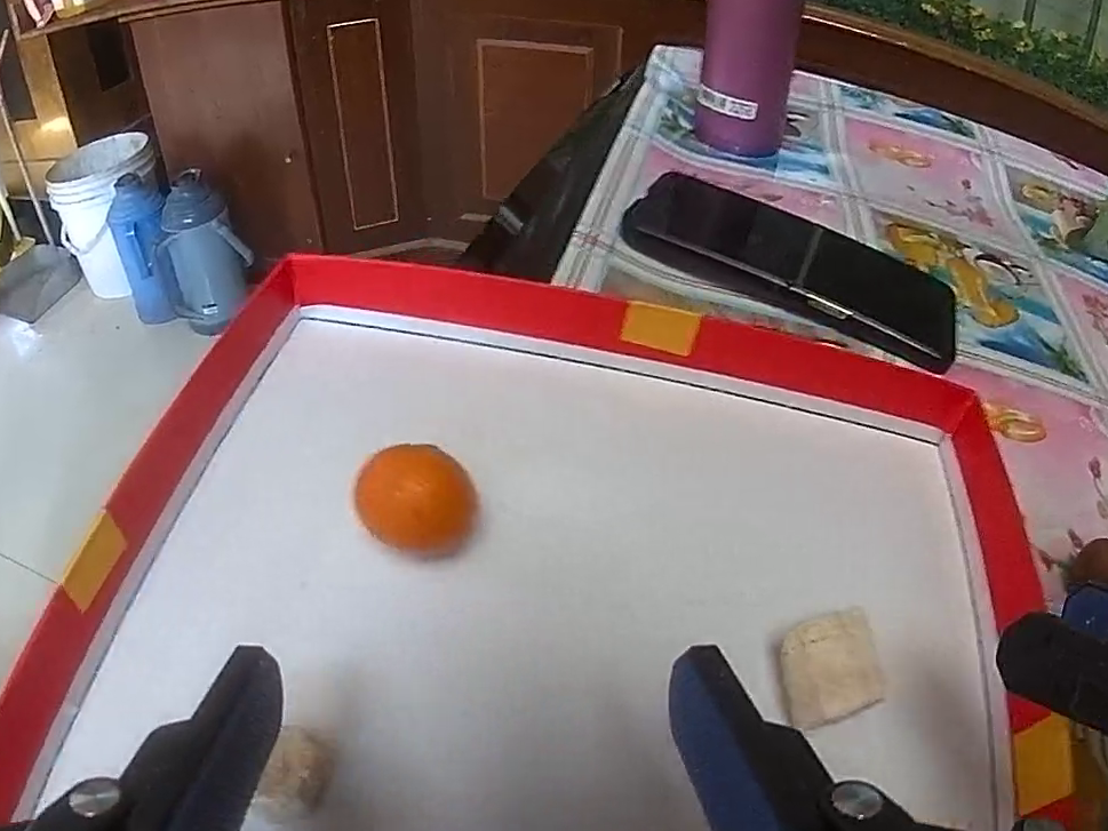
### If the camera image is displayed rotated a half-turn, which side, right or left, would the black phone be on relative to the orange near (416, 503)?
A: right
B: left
B

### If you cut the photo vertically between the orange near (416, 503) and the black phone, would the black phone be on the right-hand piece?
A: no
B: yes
B

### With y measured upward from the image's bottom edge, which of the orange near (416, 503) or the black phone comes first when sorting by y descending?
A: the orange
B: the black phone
B

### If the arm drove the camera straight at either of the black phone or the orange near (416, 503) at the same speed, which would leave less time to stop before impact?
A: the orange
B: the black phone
A

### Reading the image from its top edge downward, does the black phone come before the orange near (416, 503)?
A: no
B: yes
B

